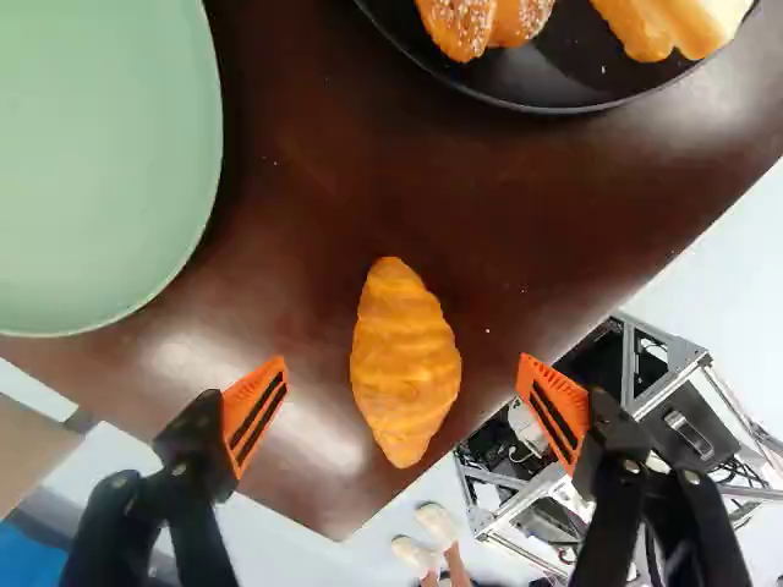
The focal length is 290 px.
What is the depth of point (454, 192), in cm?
17.2
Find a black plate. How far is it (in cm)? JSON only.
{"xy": [557, 92], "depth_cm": 15.2}
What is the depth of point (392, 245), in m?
0.180
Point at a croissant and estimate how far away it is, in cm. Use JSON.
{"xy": [405, 362], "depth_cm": 15.9}
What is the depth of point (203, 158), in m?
0.146
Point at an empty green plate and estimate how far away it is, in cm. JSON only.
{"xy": [104, 159], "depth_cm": 14.7}
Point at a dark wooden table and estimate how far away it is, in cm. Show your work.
Position in the image: (306, 220)
Endpoints: (224, 70), (603, 315)
Size in the image = √((603 − 224)² + (315 − 70)²) = 451 px
Actual size ≈ 27.1 cm
Depth = focal length × actual size / size in the image = 290 × 27.1 / 451 = 17.4 cm
